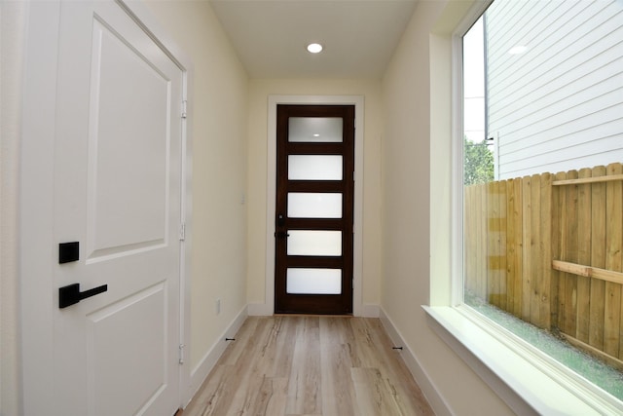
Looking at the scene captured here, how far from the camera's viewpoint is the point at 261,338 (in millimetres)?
2801

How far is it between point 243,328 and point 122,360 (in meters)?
1.88

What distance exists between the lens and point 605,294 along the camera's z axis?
93cm

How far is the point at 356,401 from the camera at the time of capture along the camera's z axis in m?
1.86

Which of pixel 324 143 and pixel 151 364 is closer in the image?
pixel 151 364

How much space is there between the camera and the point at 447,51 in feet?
6.31

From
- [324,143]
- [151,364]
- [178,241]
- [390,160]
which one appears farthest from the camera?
[324,143]

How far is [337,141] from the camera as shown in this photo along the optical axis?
352cm

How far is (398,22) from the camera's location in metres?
2.45

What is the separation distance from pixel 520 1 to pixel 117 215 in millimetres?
1923

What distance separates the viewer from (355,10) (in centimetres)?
231

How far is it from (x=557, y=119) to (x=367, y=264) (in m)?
2.55

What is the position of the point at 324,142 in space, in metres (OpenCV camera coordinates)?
(0.15, -0.74, 3.51)

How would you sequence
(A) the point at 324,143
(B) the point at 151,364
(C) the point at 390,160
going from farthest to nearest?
1. (A) the point at 324,143
2. (C) the point at 390,160
3. (B) the point at 151,364

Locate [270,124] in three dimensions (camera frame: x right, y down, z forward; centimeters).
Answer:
(-47, -94, 348)

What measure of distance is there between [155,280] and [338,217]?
228 centimetres

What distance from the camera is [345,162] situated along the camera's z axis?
349 centimetres

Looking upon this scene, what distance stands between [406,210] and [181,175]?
1.65 m

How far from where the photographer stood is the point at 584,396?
0.99m

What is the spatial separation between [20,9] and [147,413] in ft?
5.24

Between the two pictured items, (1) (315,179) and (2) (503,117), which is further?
(1) (315,179)

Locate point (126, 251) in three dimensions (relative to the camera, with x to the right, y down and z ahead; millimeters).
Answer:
(-781, 185, 1302)
